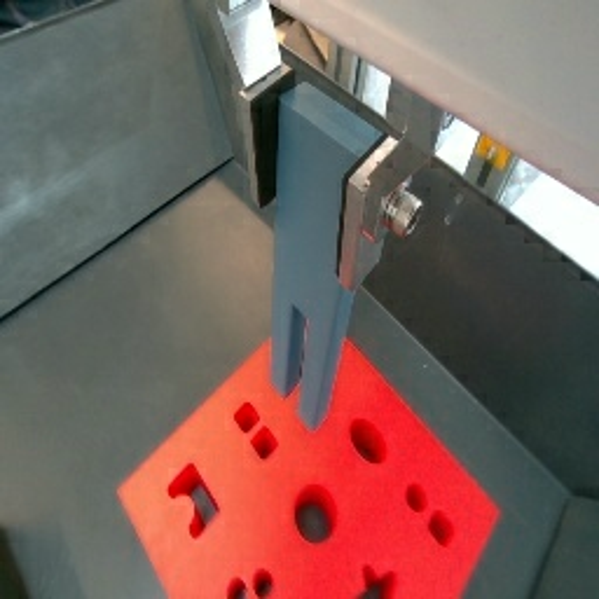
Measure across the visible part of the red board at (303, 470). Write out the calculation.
Physical size ≈ 28.0 cm
Edges: (139, 470), (462, 470)
Size in the image = 462 - 139 = 323 px
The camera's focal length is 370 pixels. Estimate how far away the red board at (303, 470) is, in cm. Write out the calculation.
Depth = focal length × physical size / size in the image = 370 × 28.0 / 323 = 32.1 cm
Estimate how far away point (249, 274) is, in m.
0.472
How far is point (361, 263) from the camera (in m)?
0.123
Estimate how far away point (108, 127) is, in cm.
47.5
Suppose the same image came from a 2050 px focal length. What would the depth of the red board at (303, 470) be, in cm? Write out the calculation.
Depth = focal length × physical size / size in the image = 2050 × 28.0 / 323 = 177.7 cm
